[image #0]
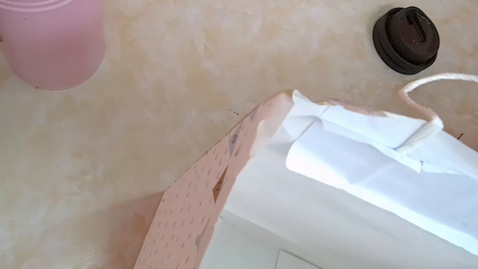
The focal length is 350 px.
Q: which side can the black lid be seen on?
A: right
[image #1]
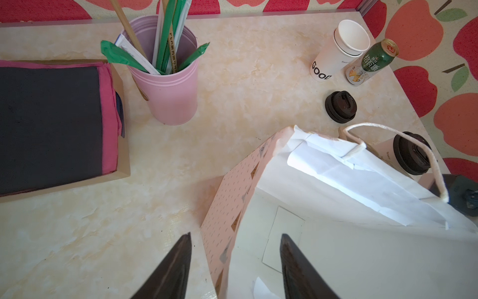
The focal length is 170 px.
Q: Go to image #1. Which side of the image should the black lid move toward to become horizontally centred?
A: left
